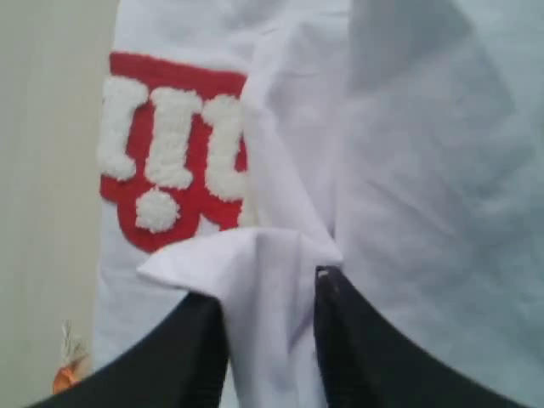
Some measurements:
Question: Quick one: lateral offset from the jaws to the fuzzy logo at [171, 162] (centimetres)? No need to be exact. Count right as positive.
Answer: -5

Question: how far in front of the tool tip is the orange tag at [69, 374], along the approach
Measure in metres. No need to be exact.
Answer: 0.09

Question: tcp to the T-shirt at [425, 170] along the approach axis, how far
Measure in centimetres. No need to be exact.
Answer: 2

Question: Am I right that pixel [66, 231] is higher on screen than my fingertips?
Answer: Yes

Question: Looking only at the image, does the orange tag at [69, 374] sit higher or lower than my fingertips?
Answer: Lower

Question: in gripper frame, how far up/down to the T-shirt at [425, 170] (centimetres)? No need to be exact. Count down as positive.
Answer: -3

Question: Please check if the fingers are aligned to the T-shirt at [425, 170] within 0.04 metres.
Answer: No

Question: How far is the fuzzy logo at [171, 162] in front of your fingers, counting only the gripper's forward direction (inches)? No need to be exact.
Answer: 3

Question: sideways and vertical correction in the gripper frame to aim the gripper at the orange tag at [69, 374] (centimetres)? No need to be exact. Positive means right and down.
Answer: -12, 12

